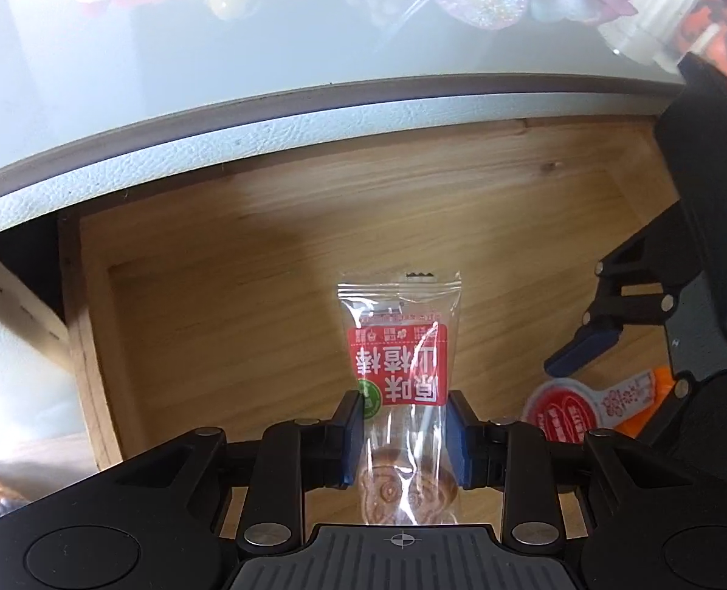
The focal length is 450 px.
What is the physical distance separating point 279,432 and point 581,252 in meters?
0.278

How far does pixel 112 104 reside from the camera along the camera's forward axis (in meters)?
0.076

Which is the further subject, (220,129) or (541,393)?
(541,393)

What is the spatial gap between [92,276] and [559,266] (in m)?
0.279

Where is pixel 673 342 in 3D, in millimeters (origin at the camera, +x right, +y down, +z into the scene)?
(118, 18, 145)

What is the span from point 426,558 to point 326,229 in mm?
217

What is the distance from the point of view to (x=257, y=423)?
0.211 m

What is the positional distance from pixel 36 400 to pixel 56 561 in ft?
0.511

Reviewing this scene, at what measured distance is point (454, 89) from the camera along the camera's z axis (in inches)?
4.27

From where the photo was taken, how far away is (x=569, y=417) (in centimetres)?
23.0

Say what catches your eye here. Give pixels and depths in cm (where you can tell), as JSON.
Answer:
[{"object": "clear snack packet", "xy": [400, 353]}, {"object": "wooden drawer", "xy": [217, 268], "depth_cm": 23.4}, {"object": "red-lidded cup", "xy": [564, 411], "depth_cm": 23.1}]

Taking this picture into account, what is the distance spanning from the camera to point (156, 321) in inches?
8.41

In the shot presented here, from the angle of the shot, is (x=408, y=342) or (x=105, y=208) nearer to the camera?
(x=408, y=342)

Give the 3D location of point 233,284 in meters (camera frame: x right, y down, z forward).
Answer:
(-0.069, -0.006, 0.234)

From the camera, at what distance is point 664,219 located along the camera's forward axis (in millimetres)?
171

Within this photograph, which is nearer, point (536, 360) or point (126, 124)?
point (126, 124)

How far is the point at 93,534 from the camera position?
0.055m

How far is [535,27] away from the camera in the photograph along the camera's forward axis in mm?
128
